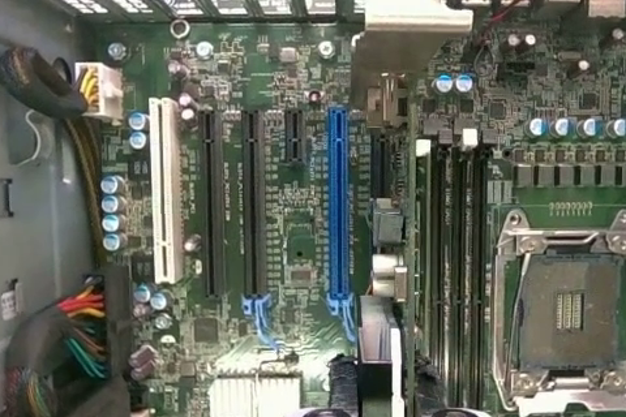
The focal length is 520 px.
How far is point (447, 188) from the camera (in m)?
0.252
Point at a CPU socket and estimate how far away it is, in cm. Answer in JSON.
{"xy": [570, 340], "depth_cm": 25.9}
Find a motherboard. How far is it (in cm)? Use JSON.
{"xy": [530, 164], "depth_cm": 24.9}
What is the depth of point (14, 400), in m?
0.185
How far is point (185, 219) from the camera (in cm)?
25.0
